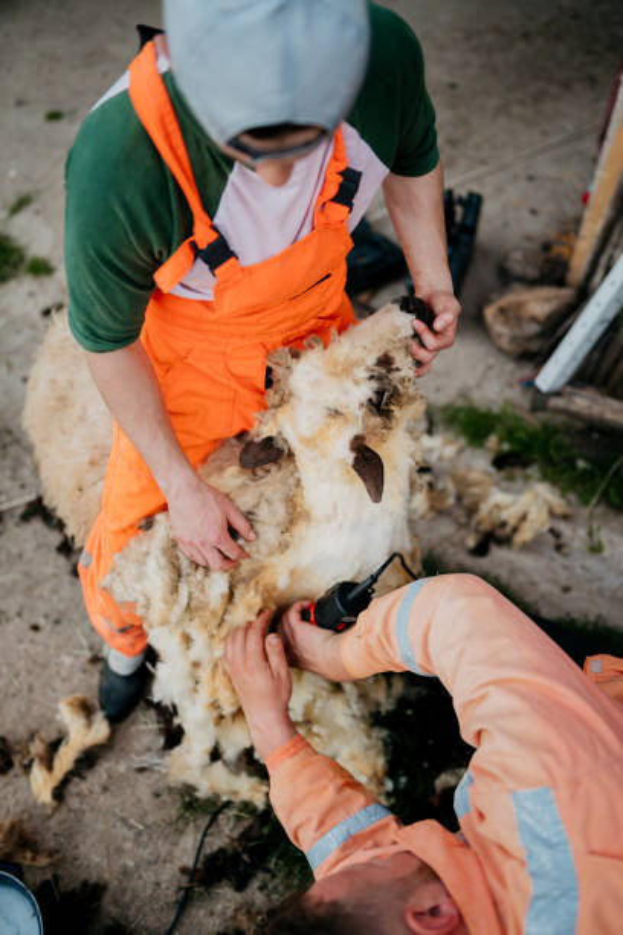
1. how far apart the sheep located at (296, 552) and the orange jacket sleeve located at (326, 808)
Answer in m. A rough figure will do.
0.5 m
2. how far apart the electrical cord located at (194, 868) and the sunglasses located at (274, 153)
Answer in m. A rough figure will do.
1.5 m
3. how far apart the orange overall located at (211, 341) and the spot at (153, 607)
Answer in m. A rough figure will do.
0.5 m
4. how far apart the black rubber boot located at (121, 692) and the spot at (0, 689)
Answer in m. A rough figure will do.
0.3 m
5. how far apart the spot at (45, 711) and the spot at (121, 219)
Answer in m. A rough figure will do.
1.4 m
